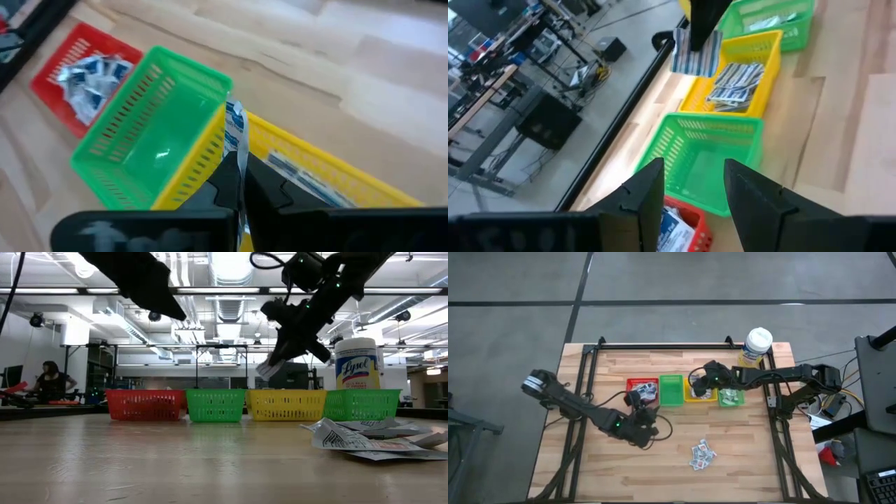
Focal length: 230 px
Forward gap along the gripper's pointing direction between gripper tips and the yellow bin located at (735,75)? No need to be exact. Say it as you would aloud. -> twenty-seven centimetres
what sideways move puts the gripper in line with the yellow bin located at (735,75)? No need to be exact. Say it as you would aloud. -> nine centimetres to the right
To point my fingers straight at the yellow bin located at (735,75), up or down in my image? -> up
